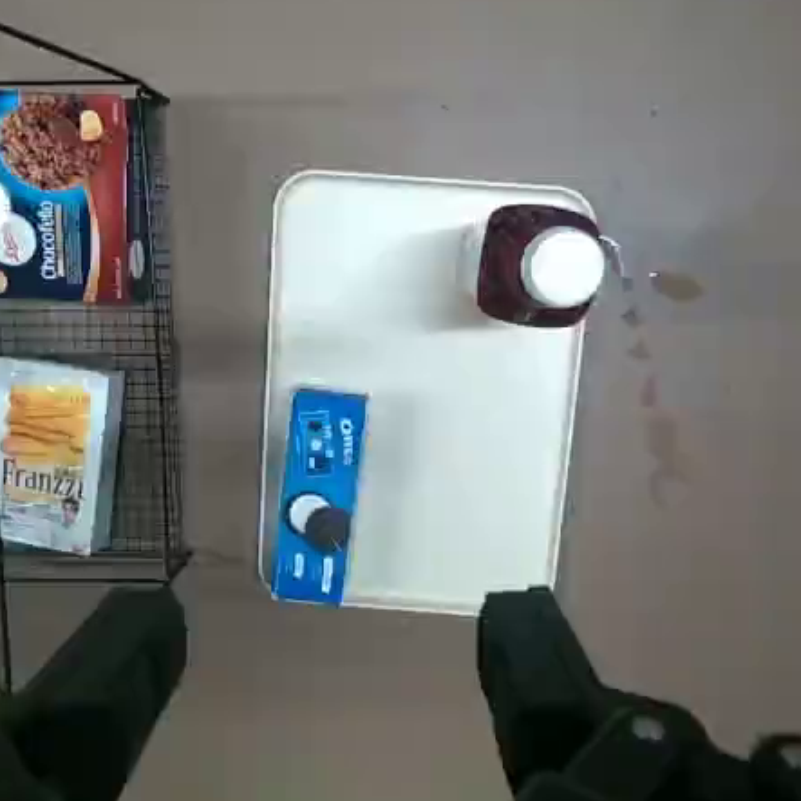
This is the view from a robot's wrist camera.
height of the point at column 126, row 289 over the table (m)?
0.06
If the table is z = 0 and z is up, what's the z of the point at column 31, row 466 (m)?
0.05
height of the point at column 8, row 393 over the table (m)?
0.05
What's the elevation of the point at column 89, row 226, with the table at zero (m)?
0.06
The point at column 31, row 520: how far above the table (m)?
0.05
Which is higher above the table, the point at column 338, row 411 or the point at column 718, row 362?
point at column 338, row 411
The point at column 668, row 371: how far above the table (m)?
0.00
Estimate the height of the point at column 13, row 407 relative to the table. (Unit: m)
0.05
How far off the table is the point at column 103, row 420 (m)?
0.05
